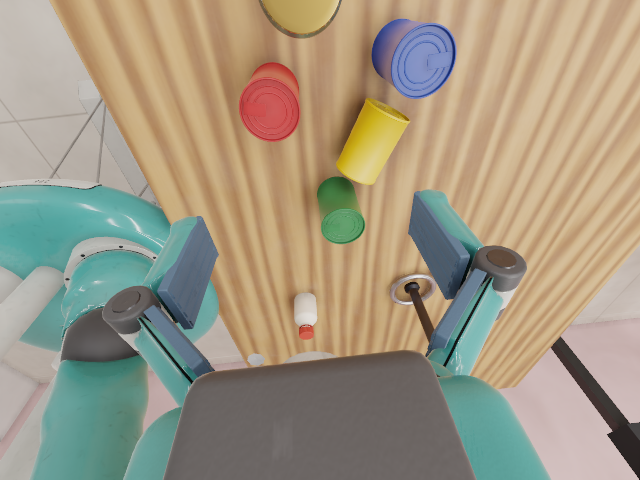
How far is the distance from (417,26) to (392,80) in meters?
0.049

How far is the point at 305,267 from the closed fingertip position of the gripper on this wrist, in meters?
0.485

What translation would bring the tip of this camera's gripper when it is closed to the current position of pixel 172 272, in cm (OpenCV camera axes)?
(-4.9, 2.0, -3.5)

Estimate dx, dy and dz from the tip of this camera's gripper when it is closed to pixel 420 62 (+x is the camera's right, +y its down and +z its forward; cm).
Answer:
(11.0, -17.8, 15.9)

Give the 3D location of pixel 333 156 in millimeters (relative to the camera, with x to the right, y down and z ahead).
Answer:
(22, -135, 456)

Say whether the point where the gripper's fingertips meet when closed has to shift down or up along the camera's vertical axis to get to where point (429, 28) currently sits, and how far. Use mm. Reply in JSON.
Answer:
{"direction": "up", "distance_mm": 200}

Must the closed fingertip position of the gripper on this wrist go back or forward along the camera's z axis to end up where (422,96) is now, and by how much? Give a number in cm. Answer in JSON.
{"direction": "forward", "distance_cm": 17.7}

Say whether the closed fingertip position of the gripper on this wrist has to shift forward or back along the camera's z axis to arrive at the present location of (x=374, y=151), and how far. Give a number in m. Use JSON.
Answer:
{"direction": "forward", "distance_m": 0.250}

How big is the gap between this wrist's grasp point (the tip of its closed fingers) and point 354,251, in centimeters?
46.7

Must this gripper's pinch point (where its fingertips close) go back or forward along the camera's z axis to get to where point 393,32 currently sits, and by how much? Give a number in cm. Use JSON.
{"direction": "forward", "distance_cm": 17.6}

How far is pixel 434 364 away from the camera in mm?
68

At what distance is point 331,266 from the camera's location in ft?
2.033

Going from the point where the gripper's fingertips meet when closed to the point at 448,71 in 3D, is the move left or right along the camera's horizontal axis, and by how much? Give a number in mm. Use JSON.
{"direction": "right", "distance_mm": 142}

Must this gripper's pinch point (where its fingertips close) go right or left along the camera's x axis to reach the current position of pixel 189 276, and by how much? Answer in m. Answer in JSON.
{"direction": "left", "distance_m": 0.046}

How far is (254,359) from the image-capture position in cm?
3.9

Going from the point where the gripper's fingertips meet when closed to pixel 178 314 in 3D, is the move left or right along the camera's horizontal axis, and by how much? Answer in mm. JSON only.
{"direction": "left", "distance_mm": 47}

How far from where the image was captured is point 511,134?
45.3cm

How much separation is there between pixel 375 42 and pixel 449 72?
11.2 cm

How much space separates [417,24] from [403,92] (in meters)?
0.061

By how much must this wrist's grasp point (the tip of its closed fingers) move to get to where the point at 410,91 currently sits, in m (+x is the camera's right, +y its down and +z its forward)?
(0.105, -0.157, 0.176)
